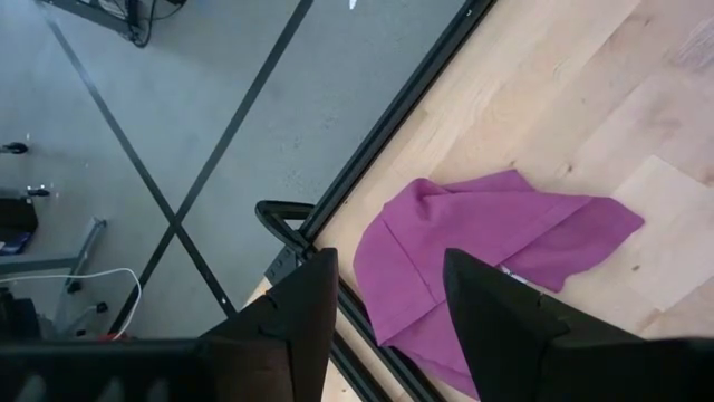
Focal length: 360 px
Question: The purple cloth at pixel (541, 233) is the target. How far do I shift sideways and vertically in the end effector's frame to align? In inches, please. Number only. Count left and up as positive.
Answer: (-6.0, -3.1)

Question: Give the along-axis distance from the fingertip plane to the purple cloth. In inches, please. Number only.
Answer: 7.8

